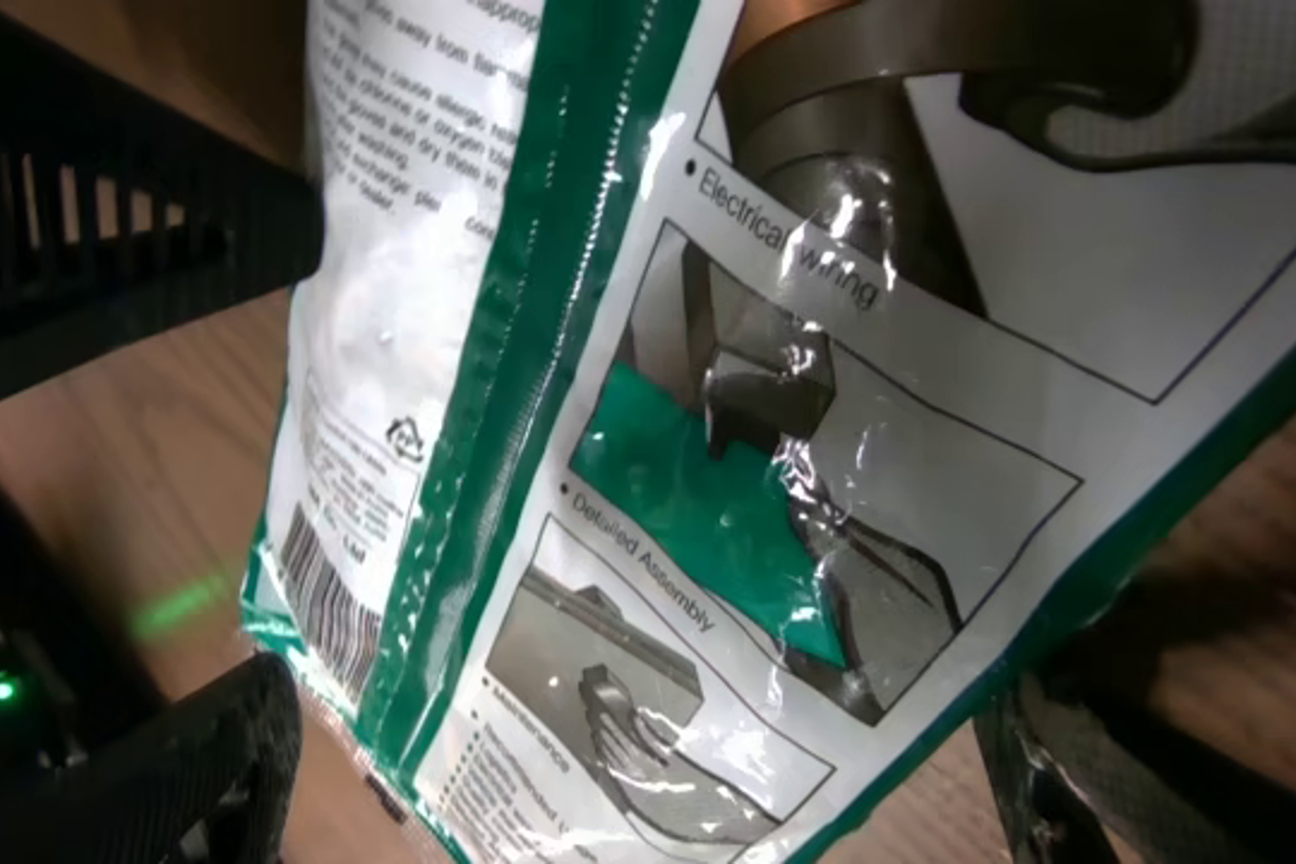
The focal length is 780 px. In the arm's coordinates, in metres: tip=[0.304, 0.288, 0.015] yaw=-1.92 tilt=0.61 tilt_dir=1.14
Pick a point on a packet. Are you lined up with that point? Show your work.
Packet: pixel (800, 339)
Where the gripper would land if it went straight down: (671, 665)
Gap right in the image ≈ 0.013 m
Gap up in the image ≈ 0.046 m
Image right, in the arm's axes = (cos(yaw), sin(yaw)) = (cos(-1.92), sin(-1.92)) = (-0.342, -0.940)
Image up, in the arm's axes = (-sin(yaw), cos(yaw)) = (0.940, -0.342)
Move = gap right × image right + gap up × image up = 0.013 × (-0.342, -0.940) + 0.046 × (0.940, -0.342) = (0.039, -0.028) m
Goal = tip + move = (0.304, 0.288) + (0.039, -0.028) = (0.343, 0.260) m
Distance to move = √(0.039² + (-0.028)²) = 0.048 m
Lined up (within 0.02 m)? 0.048 ≥ 0.02, so no
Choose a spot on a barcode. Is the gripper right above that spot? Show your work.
Barcode: pixel (339, 625)
Where the gripper would land if it went straight down: (671, 665)
Gap right in the image ≈ -0.068 m
Gap up in the image ≈ -0.020 m (measured parallel to the ground, though from here the point appears above the landing spot)
Image right, in the arm's axes = (cos(yaw), sin(yaw)) = (cos(-1.92), sin(-1.92)) = (-0.342, -0.940)
Image up, in the arm's axes = (-sin(yaw), cos(yaw)) = (0.940, -0.342)
Move = gap right × image right + gap up × image up = -0.068 × (-0.342, -0.940) + (-0.020) × (0.940, -0.342) = (0.004, 0.071) m
Goal = tip + move = (0.304, 0.288) + (0.004, 0.071) = (0.308, 0.359) m
Distance to move = √(0.004² + 0.071²) = 0.071 m
Lined up (within 0.02 m)? 0.071 ≥ 0.02, so no
